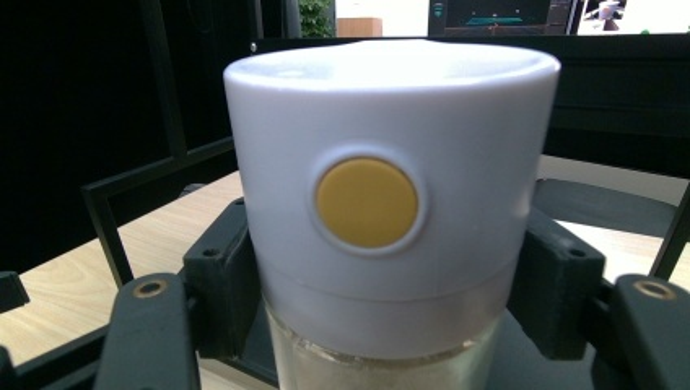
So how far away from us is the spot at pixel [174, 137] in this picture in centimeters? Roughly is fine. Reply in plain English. 29 centimetres from the camera.
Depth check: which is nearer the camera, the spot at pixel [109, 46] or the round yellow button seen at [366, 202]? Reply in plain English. Should be the round yellow button seen at [366, 202].
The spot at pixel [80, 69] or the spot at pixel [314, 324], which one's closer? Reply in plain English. The spot at pixel [314, 324] is closer to the camera.
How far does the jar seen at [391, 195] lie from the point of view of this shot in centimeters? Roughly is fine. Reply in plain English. Approximately 5 centimetres.
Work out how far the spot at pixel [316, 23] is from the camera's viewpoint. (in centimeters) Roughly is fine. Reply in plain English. It's roughly 413 centimetres from the lens.
